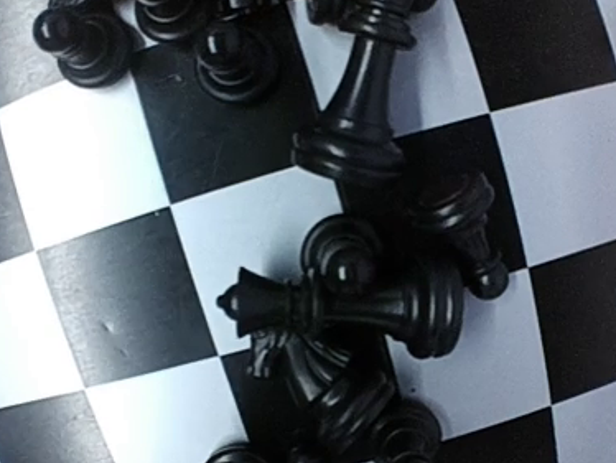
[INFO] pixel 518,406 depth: 11.1 cm
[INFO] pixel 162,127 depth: 10.6 cm
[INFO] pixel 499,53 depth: 10.4 cm
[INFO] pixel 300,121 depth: 10.6 cm
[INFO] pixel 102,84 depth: 10.3 cm
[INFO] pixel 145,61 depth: 10.5 cm
